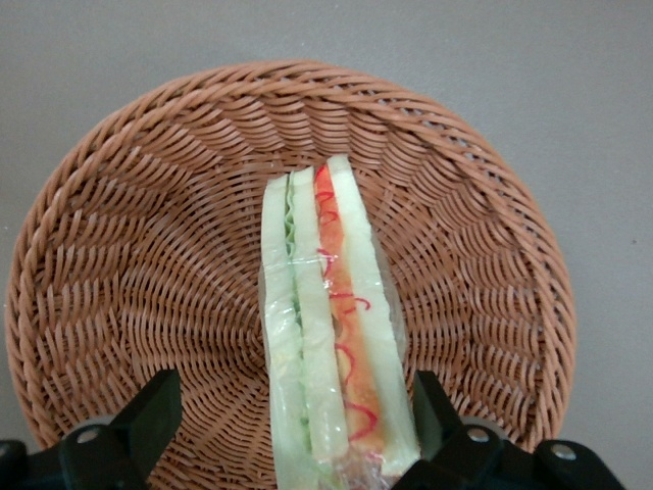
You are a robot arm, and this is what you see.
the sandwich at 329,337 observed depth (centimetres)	15
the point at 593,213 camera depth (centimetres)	24
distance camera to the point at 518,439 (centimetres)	21
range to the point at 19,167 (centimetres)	25
